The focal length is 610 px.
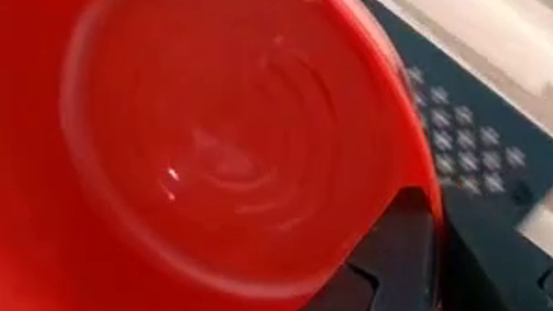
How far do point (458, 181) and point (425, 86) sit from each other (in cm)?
5.1

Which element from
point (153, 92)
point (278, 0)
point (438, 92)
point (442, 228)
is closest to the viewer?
point (442, 228)

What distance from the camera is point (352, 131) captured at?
133 millimetres

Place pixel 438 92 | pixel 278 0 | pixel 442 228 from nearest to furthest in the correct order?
pixel 442 228, pixel 278 0, pixel 438 92

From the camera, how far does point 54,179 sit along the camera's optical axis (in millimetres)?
159

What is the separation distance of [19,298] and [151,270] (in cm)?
2.9

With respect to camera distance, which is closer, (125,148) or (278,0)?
(278,0)

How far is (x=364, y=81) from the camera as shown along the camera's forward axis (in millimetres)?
126

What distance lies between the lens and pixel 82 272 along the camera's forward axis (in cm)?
15.7

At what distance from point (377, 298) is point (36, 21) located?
11.0cm

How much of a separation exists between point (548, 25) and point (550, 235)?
0.156 m

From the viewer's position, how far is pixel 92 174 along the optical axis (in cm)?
16.1

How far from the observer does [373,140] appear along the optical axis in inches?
5.08

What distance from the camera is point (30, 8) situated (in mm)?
140

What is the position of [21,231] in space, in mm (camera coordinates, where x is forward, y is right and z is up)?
(156, -59, -18)

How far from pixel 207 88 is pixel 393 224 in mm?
73

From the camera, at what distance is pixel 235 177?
0.151 meters

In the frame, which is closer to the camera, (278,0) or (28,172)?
(278,0)

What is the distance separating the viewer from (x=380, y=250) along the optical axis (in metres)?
0.078

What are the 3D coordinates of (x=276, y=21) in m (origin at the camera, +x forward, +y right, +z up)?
(0.132, 0.000, 0.029)

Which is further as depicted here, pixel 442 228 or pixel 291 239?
pixel 291 239

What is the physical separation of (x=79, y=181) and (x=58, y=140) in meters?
0.011

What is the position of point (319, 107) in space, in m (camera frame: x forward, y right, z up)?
(0.136, 0.010, 0.011)
